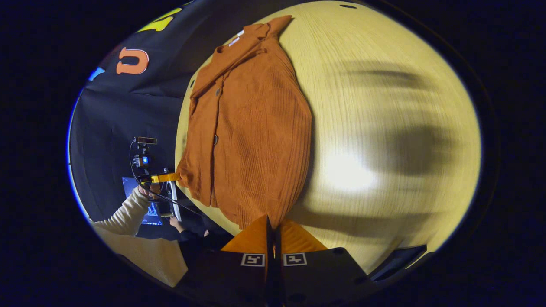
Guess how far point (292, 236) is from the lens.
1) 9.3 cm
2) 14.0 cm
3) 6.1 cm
1)
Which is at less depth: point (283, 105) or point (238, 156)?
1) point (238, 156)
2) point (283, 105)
2)
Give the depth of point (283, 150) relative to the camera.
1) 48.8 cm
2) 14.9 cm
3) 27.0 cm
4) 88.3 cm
2)
